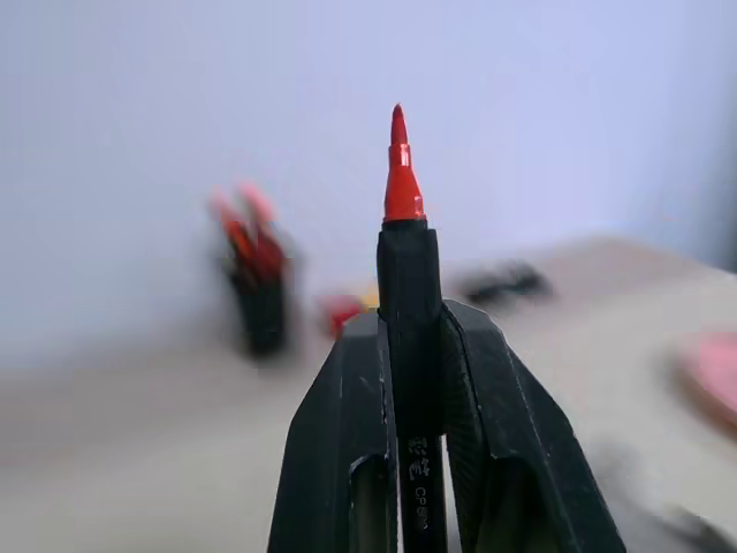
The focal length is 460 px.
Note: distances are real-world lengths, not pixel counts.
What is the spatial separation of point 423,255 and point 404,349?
0.065ft

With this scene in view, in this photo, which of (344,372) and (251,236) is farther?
(251,236)

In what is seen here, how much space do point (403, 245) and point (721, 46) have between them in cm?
107.3

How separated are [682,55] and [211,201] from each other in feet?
2.798

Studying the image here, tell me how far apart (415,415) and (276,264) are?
0.424 metres

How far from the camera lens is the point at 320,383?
7.3 centimetres

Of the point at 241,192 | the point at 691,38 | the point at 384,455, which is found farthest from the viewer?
the point at 691,38

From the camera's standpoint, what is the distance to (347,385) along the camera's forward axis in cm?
7.0

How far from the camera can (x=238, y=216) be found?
0.579 metres

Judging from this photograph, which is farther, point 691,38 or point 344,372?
point 691,38

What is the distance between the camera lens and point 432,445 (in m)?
0.092

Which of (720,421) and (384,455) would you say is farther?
(720,421)

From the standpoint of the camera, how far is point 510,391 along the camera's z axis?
68 mm

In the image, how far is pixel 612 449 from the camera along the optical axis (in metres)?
0.386

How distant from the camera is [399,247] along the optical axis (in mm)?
95

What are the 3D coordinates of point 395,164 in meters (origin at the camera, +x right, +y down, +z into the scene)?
(0.005, -0.026, 0.104)

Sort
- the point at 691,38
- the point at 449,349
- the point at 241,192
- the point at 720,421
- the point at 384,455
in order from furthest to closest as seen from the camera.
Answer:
the point at 691,38 → the point at 241,192 → the point at 720,421 → the point at 449,349 → the point at 384,455

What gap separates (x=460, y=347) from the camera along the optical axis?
7.9 centimetres

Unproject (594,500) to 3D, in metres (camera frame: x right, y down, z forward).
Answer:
(0.028, 0.028, 0.056)

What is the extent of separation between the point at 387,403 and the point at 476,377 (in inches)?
0.57

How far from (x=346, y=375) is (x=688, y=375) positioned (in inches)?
21.15

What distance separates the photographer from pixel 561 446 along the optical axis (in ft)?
0.202

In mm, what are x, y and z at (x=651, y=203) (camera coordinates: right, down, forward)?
(569, -152, 916)
